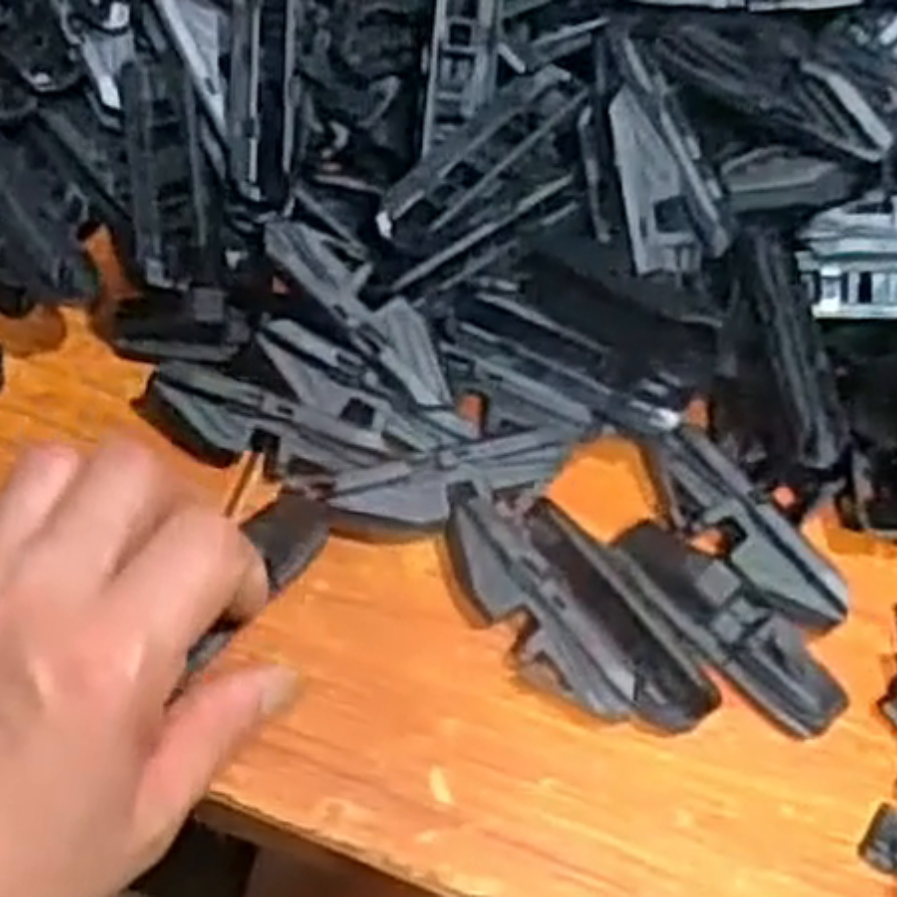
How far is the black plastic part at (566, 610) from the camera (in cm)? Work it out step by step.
Edge pixels: (455, 492), (677, 734)
Physical size: about 9.1 cm
Apparent size = sqrt((677 - 455)^2 + (734 - 492)^2) = 328 px
Focal length: about 1450 px
Distance from the camera = focal length * physical size / apparent size = 1450 * 9.1 / 328 = 40.2 cm
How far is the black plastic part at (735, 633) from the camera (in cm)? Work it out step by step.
Edge pixels: (629, 527), (835, 720)
Physical size: about 7.9 cm
Apparent size = sqrt((835 - 629)^2 + (720 - 527)^2) = 282 px
Distance from the camera = focal length * physical size / apparent size = 1450 * 7.9 / 282 = 40.6 cm
